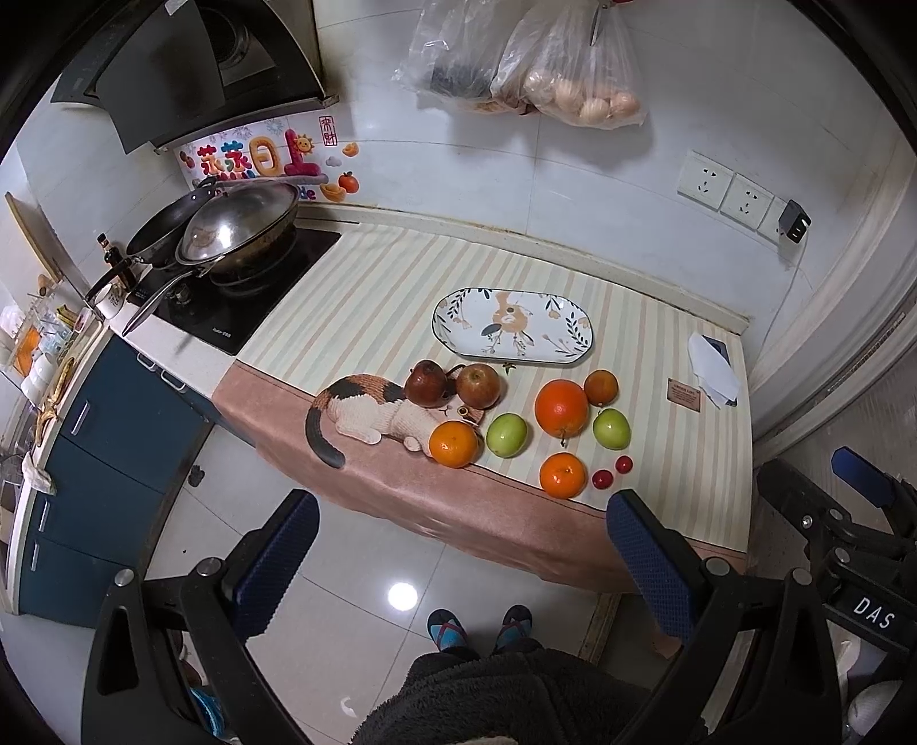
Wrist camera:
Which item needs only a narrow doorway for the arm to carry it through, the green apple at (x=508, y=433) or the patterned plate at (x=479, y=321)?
The green apple.

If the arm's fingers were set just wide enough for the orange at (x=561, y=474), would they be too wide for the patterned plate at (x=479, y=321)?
No.

